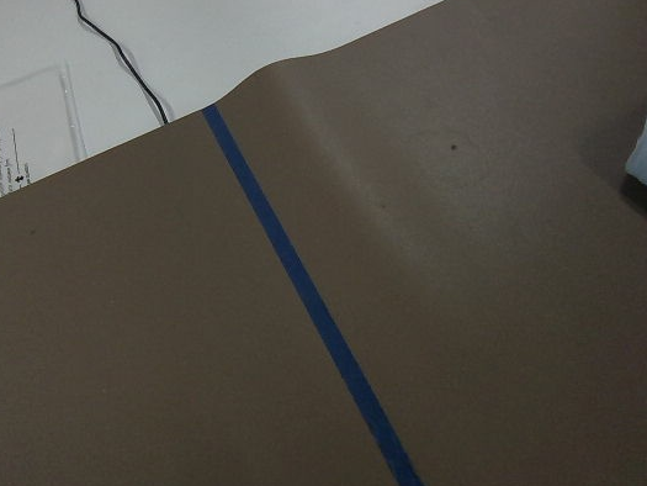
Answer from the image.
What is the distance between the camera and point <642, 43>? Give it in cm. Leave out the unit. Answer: 37.8
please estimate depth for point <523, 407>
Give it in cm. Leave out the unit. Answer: 27.4
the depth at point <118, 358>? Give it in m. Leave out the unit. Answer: 0.308
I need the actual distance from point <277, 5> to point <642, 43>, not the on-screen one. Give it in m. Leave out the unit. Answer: 0.358
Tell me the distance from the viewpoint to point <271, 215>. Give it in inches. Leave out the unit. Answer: 13.5
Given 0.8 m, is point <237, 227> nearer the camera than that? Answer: Yes.
